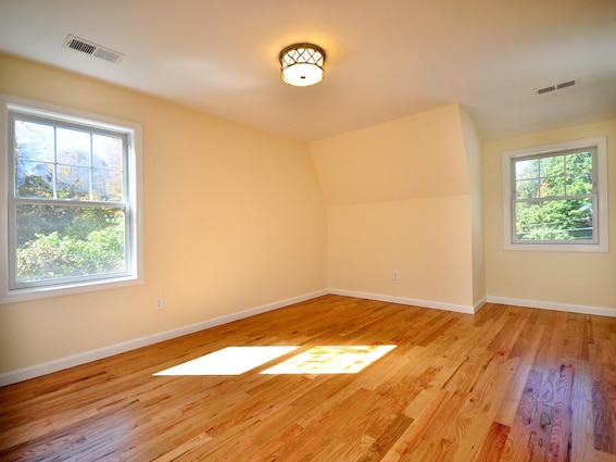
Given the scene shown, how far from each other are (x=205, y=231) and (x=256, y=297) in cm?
117

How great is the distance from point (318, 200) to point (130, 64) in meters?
3.29

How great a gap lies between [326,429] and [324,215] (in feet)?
12.9

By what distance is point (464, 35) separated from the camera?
85.9 inches

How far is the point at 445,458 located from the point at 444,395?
63 centimetres

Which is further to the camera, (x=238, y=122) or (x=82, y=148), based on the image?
(x=238, y=122)

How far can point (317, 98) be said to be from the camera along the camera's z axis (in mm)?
3241

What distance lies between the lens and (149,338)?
10.2 feet

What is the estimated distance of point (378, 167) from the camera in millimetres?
4480

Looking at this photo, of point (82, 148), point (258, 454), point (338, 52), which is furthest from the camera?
point (82, 148)

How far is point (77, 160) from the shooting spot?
2806 mm

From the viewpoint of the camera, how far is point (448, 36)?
219 centimetres

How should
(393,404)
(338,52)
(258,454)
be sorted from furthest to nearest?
(338,52) > (393,404) > (258,454)

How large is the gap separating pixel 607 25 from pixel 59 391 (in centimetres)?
463

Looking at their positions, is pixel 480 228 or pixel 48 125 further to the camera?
pixel 480 228

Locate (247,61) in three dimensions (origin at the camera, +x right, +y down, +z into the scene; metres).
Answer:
(-0.49, -1.38, 2.53)

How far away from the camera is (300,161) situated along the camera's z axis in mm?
4882

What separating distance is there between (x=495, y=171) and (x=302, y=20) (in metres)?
3.76

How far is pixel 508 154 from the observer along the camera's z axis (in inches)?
173

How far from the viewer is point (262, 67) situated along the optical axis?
104 inches

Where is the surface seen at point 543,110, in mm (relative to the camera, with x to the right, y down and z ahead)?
(2761, -1411, 3568)

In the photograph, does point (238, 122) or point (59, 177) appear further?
point (238, 122)

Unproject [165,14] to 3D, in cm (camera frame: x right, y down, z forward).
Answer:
(-90, -137, 198)
